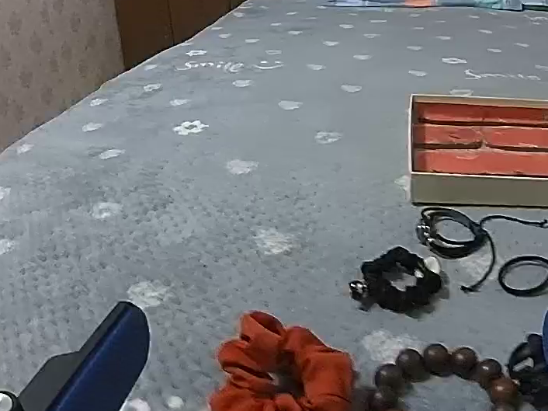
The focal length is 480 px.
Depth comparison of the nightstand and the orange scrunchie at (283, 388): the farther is the nightstand.
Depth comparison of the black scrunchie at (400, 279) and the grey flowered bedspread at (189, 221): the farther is the grey flowered bedspread.
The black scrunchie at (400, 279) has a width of 0.066m.
